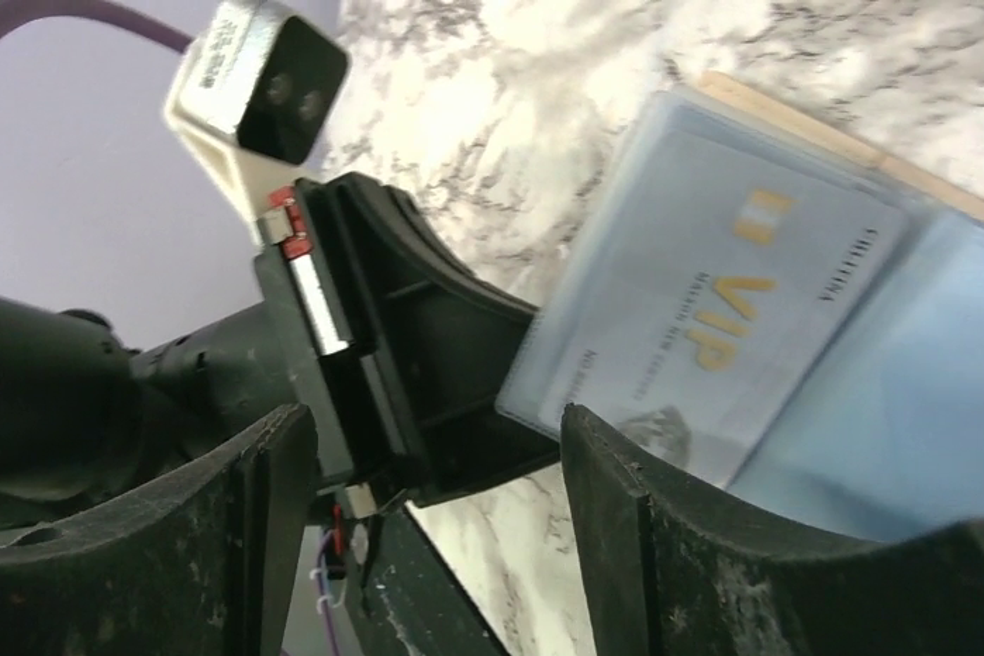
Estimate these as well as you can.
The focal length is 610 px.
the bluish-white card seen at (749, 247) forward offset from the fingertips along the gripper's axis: 2.5 cm.
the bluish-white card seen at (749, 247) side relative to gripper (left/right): Right.
